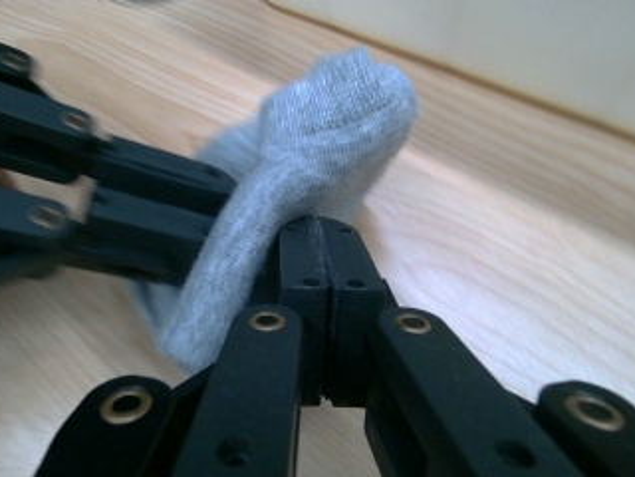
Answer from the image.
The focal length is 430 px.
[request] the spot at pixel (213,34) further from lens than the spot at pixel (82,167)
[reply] yes
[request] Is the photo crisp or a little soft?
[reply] A little soft and grainy
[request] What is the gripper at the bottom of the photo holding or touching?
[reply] A grey sock
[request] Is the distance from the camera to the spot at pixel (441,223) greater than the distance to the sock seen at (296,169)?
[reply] yes
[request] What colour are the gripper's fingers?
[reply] Black
